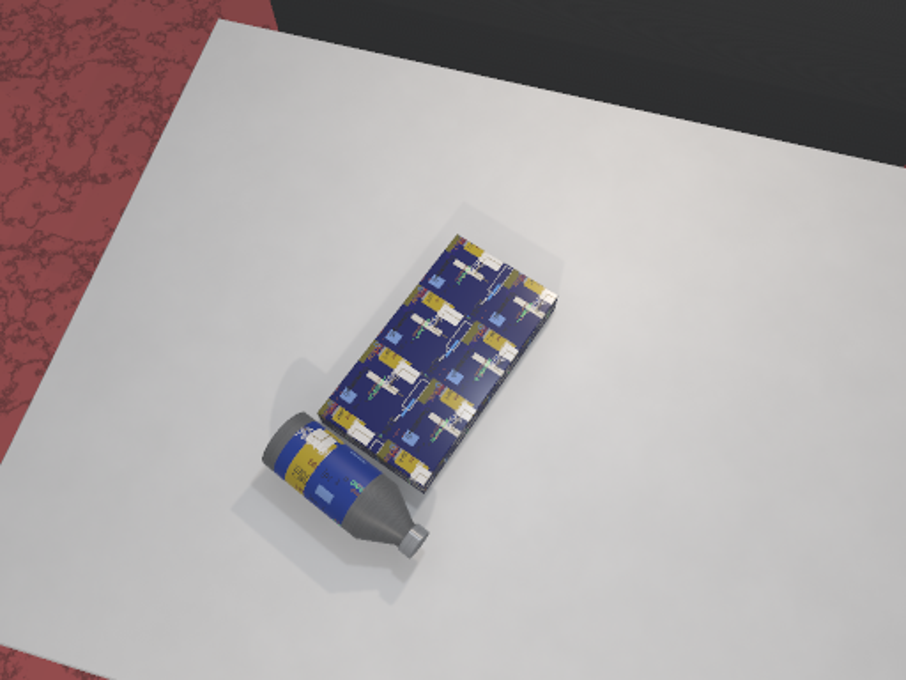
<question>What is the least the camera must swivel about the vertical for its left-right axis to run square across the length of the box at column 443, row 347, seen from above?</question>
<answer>36 deg</answer>
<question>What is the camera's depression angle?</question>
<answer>68 deg</answer>
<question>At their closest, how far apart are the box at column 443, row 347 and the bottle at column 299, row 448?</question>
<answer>0.6 cm</answer>
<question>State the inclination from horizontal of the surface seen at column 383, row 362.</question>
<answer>0 deg</answer>
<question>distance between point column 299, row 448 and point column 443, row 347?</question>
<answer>17.2 cm</answer>
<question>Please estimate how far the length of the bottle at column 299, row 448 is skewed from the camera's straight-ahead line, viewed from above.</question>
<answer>51 deg</answer>
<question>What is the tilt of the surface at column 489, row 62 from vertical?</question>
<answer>0 deg</answer>
